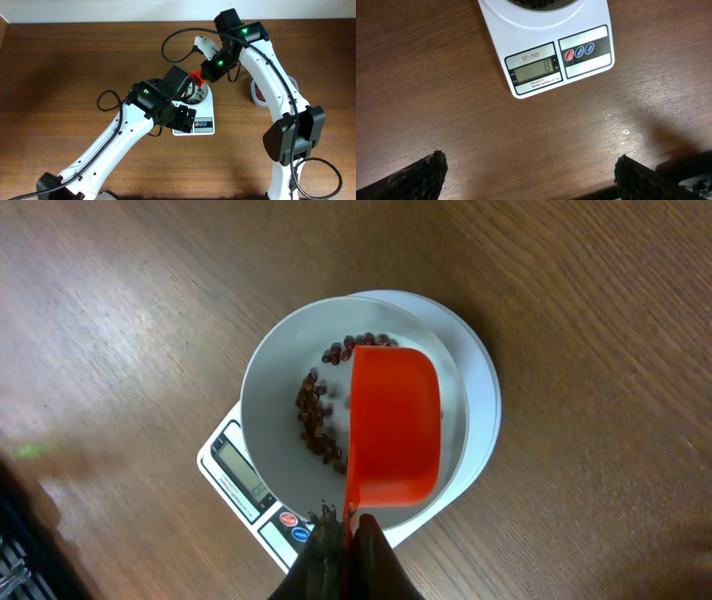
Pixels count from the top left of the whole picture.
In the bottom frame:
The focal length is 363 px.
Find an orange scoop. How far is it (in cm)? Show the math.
Pixel: (391, 427)
Edge pixels: (349, 450), (440, 456)
Apparent size = √((440 - 349)² + (456 - 450)²) = 91 px
True size ≈ 3.1 cm
Distance from the camera = focal length · true size / apparent size = 363 · 3.1 / 91 = 12.4 cm
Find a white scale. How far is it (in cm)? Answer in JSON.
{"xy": [240, 472], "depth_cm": 28.1}
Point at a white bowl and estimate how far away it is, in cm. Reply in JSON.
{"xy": [267, 377], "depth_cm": 20.8}
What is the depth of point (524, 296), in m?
0.23
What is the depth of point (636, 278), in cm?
21.5
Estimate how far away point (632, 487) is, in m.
0.22
